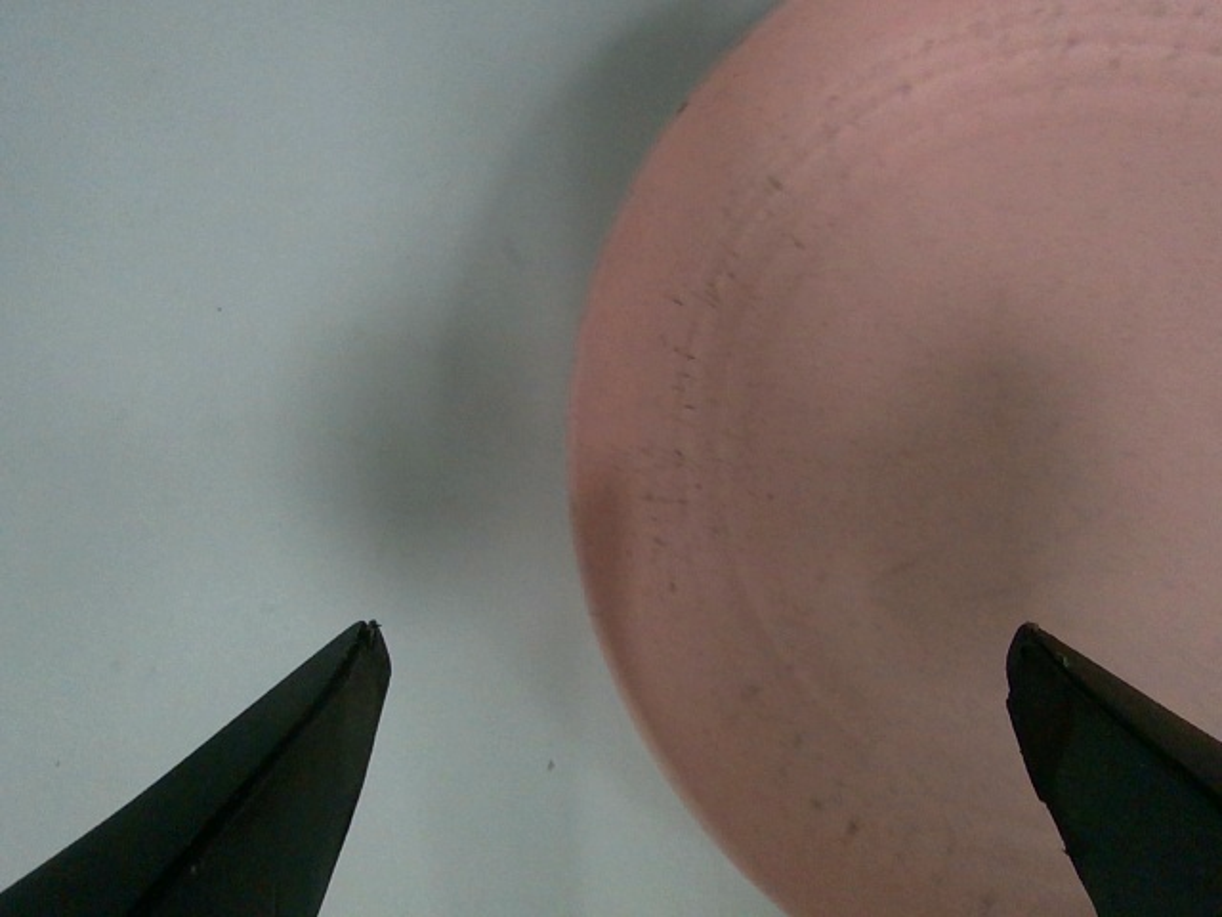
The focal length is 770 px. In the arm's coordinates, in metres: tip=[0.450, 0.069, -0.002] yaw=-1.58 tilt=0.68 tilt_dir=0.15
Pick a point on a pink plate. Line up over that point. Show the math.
Pink plate: at (898, 383)
Going straight down, the gripper lands at: (684, 612)
Gap right in the picture ≈ 0.050 m
Gap up in the picture ≈ 0.052 m
Picture right, in the arm's axes = (cos(yaw), sin(yaw)) = (cos(-1.58), sin(-1.58)) = (-0.009, -1.000)
Picture up, in the arm's axes = (-sin(yaw), cos(yaw)) = (1.000, -0.009)
Move = gap right · picture right + gap up · picture up = 0.050 · (-0.009, -1.000) + 0.052 · (1.000, -0.009) = (0.052, -0.050) m
New position = tip + move = (0.450, 0.069) + (0.052, -0.050) = (0.502, 0.019) m
Distance to move = √(0.052² + (-0.050)²) = 0.072 m
Lined up to begin with (within 0.02 m)? 0.072 ≥ 0.02, so no
